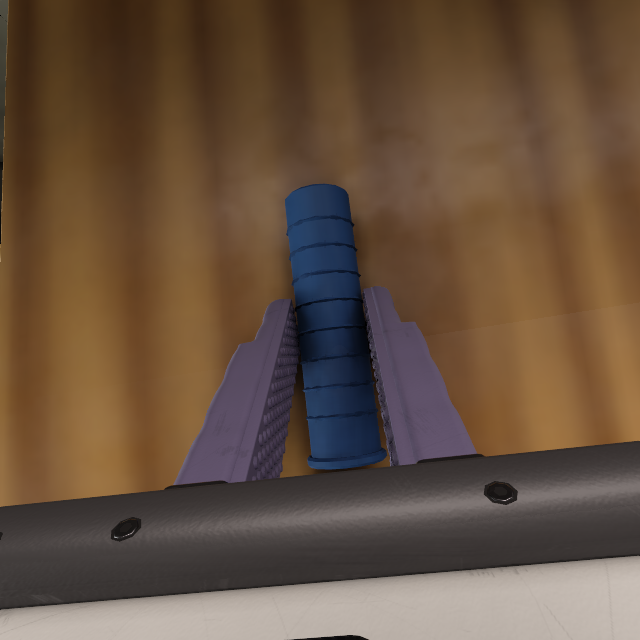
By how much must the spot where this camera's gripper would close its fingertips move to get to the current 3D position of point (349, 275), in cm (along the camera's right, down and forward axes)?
(0.8, -1.8, -1.3)

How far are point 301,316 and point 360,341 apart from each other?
1.08 inches

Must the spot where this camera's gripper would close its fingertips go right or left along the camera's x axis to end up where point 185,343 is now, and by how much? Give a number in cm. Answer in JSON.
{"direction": "left", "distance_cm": 7.2}

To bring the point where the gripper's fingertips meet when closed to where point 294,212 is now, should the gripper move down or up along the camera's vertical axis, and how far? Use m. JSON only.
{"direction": "up", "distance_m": 0.046}

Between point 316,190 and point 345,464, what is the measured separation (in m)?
0.115

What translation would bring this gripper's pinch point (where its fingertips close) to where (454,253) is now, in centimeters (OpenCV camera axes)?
(5.9, -3.1, 1.0)

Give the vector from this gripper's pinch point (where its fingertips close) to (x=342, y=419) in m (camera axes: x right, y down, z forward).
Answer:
(0.004, 0.041, -0.026)

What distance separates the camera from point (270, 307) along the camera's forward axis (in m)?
0.196

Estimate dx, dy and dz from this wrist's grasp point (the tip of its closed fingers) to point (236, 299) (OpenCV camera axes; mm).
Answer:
(-47, -9, 19)

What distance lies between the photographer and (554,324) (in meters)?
0.208

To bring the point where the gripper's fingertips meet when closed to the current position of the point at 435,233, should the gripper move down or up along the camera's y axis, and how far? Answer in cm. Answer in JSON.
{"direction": "up", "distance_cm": 4.1}

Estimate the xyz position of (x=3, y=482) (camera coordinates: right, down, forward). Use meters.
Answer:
(-0.157, 0.081, 0.226)

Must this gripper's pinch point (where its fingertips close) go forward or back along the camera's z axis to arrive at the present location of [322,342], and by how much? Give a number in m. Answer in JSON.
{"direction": "back", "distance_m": 0.020}

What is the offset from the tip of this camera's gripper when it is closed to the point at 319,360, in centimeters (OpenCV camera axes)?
(-0.5, 1.8, -2.1)

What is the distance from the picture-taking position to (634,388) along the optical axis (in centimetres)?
20.0

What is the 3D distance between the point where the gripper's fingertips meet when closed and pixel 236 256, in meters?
0.061

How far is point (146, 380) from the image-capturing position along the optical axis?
0.226 meters

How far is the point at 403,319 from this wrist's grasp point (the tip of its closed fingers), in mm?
35

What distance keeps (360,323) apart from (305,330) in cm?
2.4

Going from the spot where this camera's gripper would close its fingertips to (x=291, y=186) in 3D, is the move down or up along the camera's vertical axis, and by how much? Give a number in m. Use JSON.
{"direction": "up", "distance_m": 0.067}
